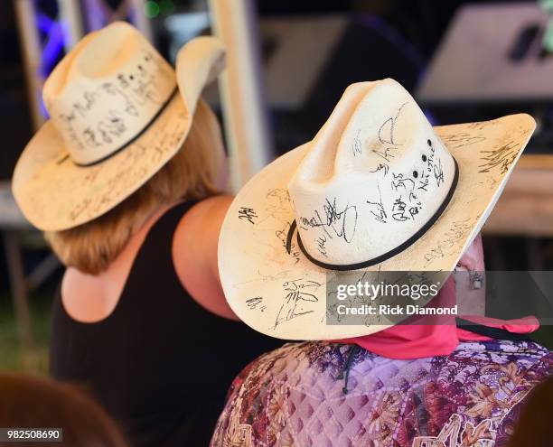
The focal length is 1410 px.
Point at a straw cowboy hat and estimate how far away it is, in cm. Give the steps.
Pixel: (360, 207)
Endpoints: (224, 291), (525, 115)
Apparent size = √((525 − 224)² + (291 − 115)²) = 349 px
True size ≈ 34.7 cm
Distance = focal length × true size / apparent size = 1410 × 34.7 / 349 = 140.2 cm
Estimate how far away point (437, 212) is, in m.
1.40
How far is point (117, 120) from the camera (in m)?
1.86
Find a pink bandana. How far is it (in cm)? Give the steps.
Pixel: (439, 325)
Endpoints: (340, 341), (535, 318)
Apparent size = √((535 − 340)² + (341 − 318)²) = 196 px
True size ≈ 19.2 cm
Distance = focal length × true size / apparent size = 1410 × 19.2 / 196 = 138.1 cm
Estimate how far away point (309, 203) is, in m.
1.37
